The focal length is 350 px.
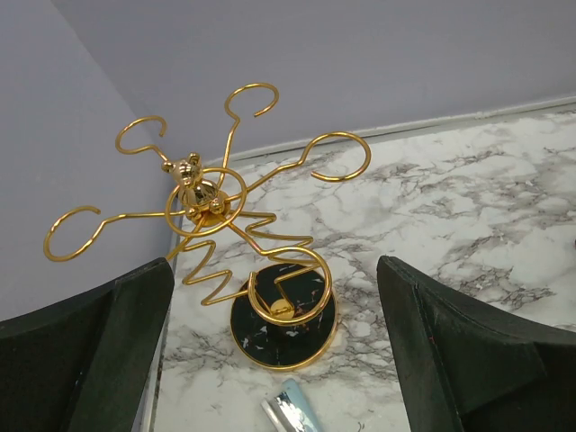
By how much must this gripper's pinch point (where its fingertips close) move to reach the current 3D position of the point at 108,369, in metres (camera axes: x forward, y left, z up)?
(-0.053, 0.043, -0.022)

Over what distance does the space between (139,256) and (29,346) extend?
21.43 inches

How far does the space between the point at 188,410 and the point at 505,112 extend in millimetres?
725

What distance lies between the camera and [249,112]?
2.140ft

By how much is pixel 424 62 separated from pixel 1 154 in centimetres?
60.2

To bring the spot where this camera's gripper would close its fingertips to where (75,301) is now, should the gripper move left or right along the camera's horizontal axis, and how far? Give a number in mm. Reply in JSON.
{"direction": "left", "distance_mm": 51}

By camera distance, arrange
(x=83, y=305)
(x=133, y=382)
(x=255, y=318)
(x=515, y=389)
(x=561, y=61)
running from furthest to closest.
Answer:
(x=561, y=61) → (x=255, y=318) → (x=133, y=382) → (x=83, y=305) → (x=515, y=389)

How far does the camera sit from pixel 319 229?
1.922ft

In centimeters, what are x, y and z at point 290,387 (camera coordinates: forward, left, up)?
(43.6, 0.1, -20.7)

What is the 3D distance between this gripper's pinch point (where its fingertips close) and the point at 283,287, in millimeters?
378

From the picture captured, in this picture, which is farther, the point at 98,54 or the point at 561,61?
the point at 561,61

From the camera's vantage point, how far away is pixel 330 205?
23.95 inches

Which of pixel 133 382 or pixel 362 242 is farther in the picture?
pixel 362 242

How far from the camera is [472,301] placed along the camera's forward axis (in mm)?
94

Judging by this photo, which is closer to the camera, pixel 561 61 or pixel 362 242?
pixel 362 242

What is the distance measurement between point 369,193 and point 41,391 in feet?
1.876

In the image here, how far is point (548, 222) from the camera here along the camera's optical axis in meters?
0.516

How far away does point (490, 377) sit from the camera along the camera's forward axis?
67 millimetres

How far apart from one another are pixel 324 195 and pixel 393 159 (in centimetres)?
14.4

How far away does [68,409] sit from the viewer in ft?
0.260

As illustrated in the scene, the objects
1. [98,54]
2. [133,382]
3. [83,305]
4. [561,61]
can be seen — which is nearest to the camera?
[83,305]

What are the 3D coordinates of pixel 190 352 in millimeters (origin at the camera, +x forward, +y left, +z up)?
(513, 147, -192)

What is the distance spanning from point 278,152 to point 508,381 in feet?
2.201

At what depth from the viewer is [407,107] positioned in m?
0.659

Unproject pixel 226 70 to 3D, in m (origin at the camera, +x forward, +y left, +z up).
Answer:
(0.581, 0.107, 0.248)

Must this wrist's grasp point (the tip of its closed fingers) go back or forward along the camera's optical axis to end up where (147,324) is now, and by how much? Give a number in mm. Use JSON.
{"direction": "back", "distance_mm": 27}

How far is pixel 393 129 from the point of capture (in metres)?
0.681
